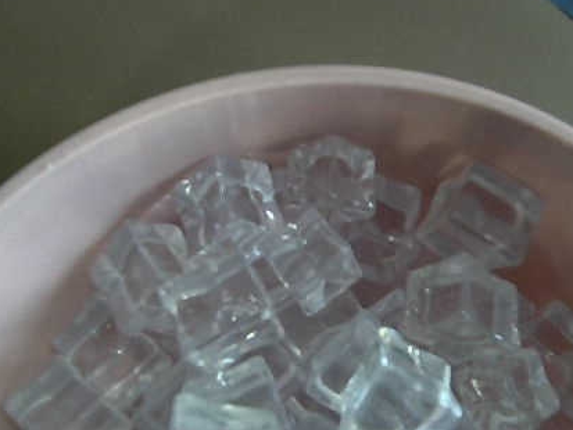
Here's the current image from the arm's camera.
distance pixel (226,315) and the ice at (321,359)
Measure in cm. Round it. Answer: 3 cm
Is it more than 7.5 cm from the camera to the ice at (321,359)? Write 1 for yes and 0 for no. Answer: 1
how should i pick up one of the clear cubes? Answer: grip one near the top of the pile by its opposite sides, gently, since it may be slippery.
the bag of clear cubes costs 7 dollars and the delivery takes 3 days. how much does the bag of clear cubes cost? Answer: the bag of clear cubes costs 7 dollars.
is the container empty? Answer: no, it has a pile of clear cubes in it.
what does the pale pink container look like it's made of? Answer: probably plastic
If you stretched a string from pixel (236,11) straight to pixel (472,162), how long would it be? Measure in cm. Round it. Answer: 10 cm
